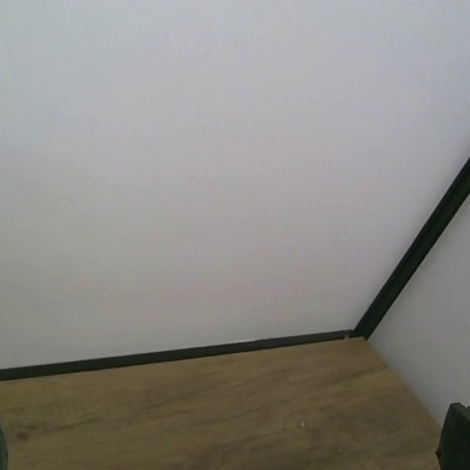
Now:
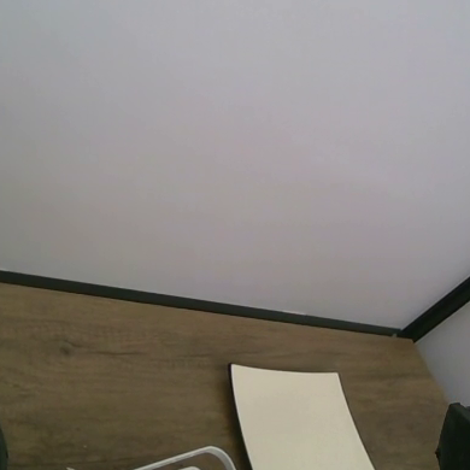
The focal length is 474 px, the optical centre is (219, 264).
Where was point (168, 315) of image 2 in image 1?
[118, 375]
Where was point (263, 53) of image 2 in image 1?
[131, 130]
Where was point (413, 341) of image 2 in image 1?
[366, 338]
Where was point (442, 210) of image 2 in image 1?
[347, 216]
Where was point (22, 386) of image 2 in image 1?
out of view
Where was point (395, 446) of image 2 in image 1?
[362, 442]
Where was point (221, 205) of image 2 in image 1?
[139, 264]
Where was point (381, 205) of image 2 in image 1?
[289, 226]
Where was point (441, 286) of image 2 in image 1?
[374, 281]
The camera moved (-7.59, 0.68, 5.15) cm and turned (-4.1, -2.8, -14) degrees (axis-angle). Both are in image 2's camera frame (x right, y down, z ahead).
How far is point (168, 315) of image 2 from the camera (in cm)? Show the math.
In image 1: (118, 375)
Lens distortion: small
Corrected for the turn = (118, 375) rotated by (4.1, 2.8, 14) degrees = (124, 315)
Shift in x = 124 - 168 = -44 px
Pixels from centre = 124 - 219 = -95 px
Depth = (focal length * move right - pixels from centre * move ahead) / shift = (474 * (-7.59) - (-95) * 5.15) / (-44) = (-3597.66 - (-489.25)) / (-44) = -3108.41 / (-44) = 70.6 cm
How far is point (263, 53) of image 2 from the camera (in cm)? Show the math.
In image 1: (131, 130)
Lens distortion: small
Corrected for the turn = (131, 130) rotated by (4.1, 2.8, 14) degrees = (192, 79)
Shift in x = 192 - 263 = -71 px
Pixels from centre = 192 - 219 = -27 px
Depth = (focal length * move right - pixels from centre * move ahead) / shift = (474 * (-7.59) - (-27) * 5.15) / (-71) = (-3597.66 - (-139.05)) / (-71) = -3458.61 / (-71) = 48.7 cm
